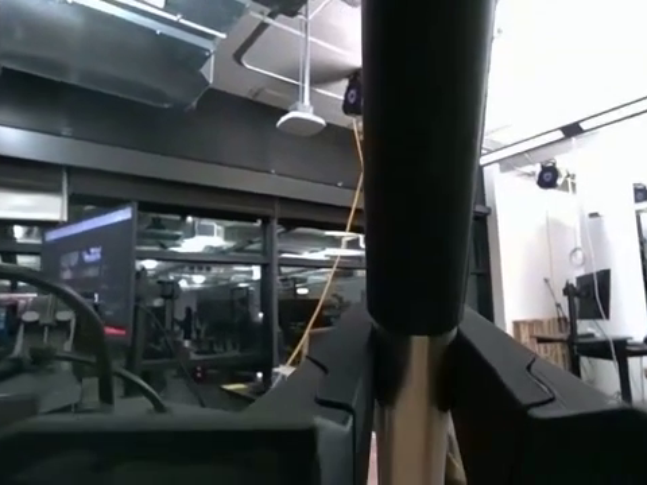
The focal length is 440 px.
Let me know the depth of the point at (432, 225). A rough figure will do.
Its depth is about 7 centimetres.
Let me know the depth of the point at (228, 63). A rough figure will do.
Its depth is about 350 centimetres.
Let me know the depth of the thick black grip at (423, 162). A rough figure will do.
Its depth is about 7 centimetres.
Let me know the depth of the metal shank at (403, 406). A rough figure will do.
Its depth is about 9 centimetres.
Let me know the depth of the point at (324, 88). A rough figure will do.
Its depth is about 378 centimetres.
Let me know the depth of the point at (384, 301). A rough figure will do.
Its depth is about 8 centimetres.
